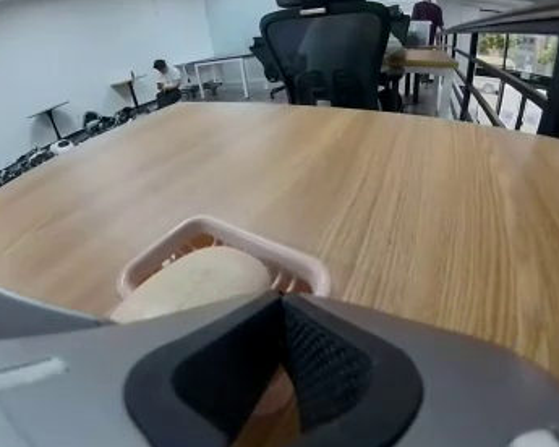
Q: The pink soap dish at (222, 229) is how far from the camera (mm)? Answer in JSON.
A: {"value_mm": 171}
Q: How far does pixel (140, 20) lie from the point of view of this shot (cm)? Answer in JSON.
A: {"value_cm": 365.6}
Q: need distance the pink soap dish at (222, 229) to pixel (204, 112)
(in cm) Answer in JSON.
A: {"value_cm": 49.2}
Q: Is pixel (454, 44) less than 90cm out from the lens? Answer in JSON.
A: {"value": false}
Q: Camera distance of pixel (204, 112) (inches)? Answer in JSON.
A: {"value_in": 21.7}
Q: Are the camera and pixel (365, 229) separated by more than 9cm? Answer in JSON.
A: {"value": true}
